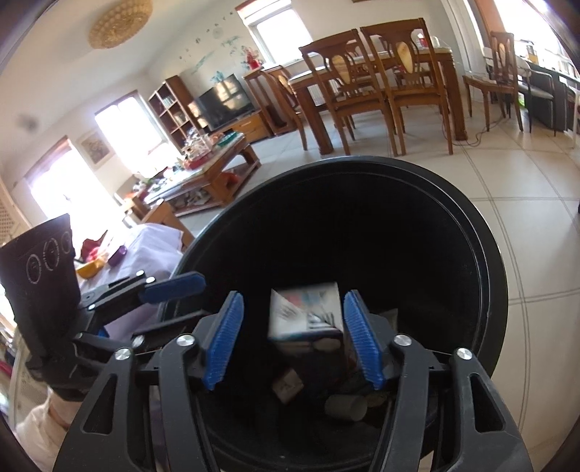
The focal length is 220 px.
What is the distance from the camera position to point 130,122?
3.04 metres

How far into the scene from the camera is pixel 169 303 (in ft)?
0.67

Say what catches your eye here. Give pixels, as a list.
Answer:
- carton (306, 316)

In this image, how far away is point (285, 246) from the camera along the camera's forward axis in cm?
28.2

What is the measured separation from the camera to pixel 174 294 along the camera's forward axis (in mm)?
170

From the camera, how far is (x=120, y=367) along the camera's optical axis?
0.05 metres

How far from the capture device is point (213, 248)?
25.5 cm

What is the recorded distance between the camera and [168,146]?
3.88 metres

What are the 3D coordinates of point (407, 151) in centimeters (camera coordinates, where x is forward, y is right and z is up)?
(147.1, 90.4, 71.4)

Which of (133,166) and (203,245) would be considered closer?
(203,245)

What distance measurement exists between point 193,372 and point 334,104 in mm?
1790

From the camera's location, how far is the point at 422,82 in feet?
3.56

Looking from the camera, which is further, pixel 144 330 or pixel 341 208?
pixel 341 208

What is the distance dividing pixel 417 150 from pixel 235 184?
1.69 meters

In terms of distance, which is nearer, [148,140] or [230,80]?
[230,80]

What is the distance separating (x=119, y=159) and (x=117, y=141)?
38.2 centimetres

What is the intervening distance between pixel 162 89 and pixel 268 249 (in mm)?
4703

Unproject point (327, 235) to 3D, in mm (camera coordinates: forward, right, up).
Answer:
(270, 45, 10)
